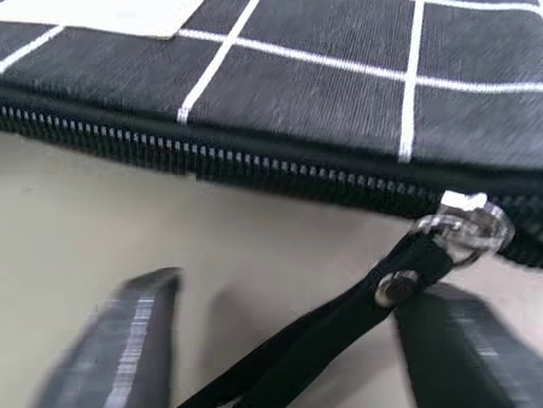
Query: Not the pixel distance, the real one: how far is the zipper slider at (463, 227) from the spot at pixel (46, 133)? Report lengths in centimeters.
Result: I get 8.1 cm.
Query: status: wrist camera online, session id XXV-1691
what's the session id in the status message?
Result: the session id is XXV-1691.
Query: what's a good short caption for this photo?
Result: gripper near a zippered fabric item
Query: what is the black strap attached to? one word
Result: zipper
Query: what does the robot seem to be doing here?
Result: working a zipper
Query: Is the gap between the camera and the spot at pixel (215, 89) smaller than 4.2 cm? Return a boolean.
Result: false
